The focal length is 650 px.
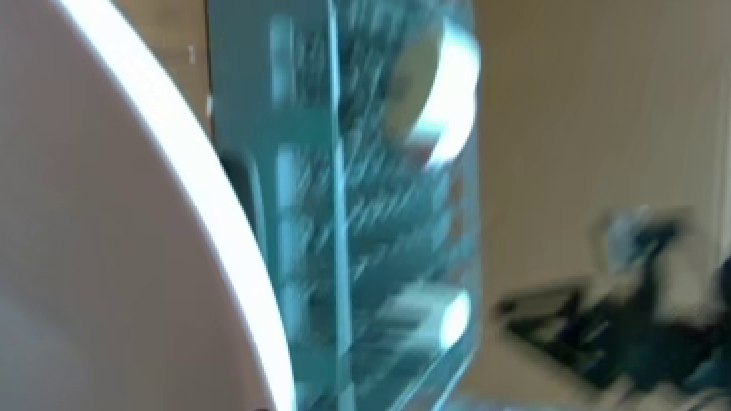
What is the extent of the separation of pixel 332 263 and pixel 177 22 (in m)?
0.210

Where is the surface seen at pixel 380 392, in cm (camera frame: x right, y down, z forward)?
(1.3, 19.0, 65.8)

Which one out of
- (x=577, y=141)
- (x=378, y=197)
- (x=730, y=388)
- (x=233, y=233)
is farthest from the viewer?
(x=577, y=141)

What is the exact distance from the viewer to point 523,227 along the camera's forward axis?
1103mm

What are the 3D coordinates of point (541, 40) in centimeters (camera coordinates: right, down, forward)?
(28.1, -26.7, 108.9)

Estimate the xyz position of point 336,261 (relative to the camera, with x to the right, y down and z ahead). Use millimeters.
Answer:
(-23, 42, 492)

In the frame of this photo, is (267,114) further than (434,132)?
No

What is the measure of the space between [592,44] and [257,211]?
76.1 cm

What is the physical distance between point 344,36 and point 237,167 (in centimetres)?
19.5

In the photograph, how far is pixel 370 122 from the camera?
67.9cm

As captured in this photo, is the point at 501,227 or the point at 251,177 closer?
the point at 251,177

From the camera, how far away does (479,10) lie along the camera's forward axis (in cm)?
111.9

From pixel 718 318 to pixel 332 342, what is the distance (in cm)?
27.8

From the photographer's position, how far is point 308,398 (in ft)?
1.669

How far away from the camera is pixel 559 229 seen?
108.5 cm

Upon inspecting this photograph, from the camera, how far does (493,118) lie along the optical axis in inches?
43.90

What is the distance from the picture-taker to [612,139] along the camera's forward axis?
3.471ft

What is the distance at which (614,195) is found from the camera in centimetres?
105.8

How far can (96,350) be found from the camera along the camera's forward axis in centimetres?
9.4

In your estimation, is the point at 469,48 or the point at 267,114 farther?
the point at 469,48

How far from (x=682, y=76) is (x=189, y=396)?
1.079 m

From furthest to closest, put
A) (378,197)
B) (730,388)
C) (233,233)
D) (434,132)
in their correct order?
(378,197)
(434,132)
(730,388)
(233,233)
